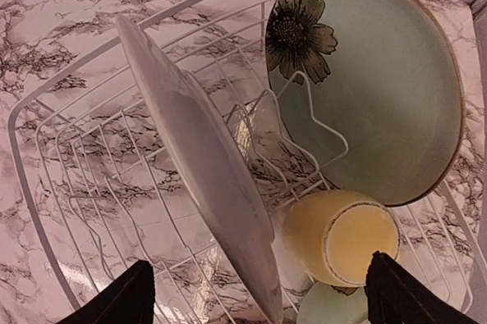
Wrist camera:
Question: If this photo were rotated a quarter turn anticlockwise, which part would the green plate near [374, 56] end up in, bottom or top? Return JSON.
Answer: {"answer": "top"}

Question: For the green plate near [374, 56] to come late in a sideways sweep across the picture, which side should the sweep start on, left or right? Return JSON.
Answer: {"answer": "left"}

